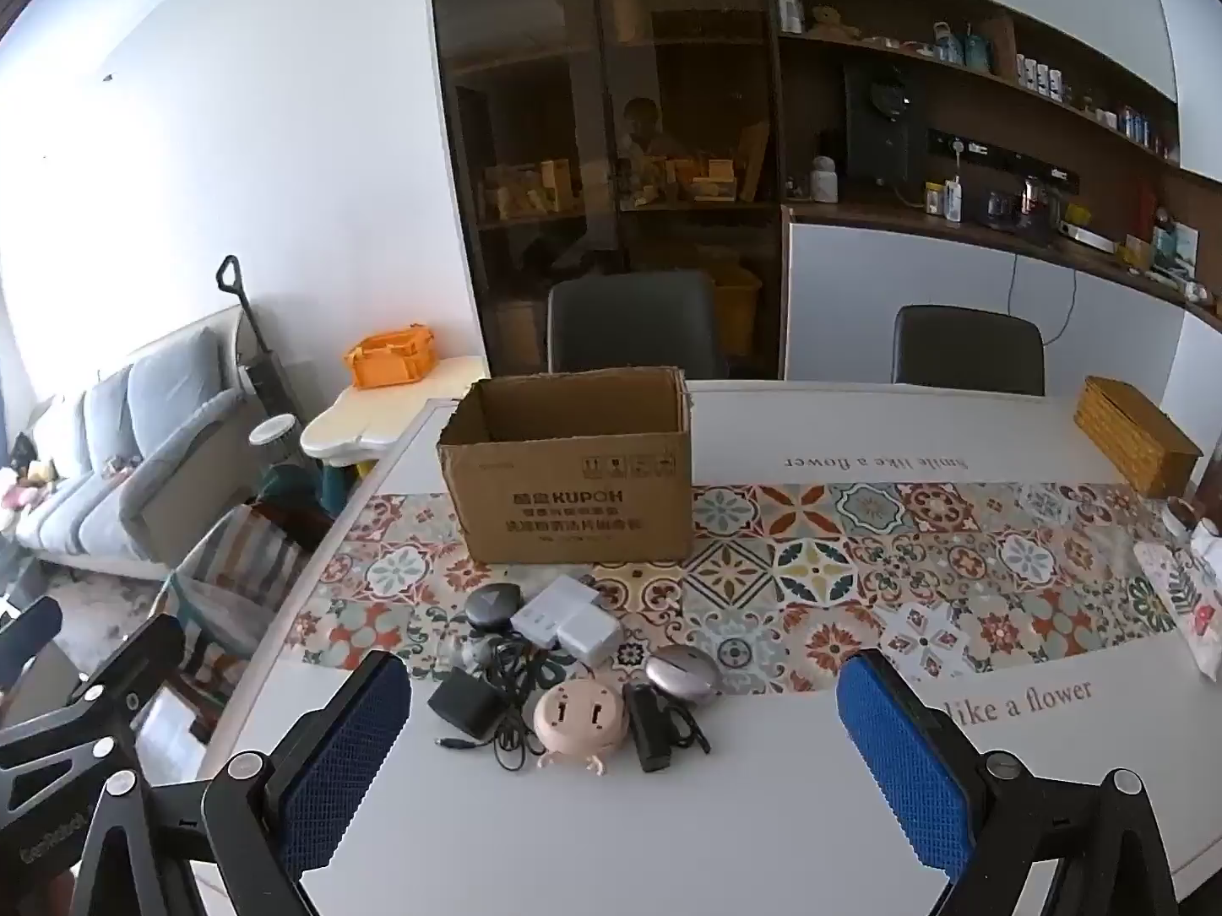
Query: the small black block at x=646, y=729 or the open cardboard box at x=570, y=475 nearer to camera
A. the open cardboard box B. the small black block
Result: B
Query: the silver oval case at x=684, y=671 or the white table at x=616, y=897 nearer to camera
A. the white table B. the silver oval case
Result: A
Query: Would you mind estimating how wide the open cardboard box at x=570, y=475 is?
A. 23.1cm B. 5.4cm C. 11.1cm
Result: A
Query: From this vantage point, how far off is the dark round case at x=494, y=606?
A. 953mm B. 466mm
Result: B
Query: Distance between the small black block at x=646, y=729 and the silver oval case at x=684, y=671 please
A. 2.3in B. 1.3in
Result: A
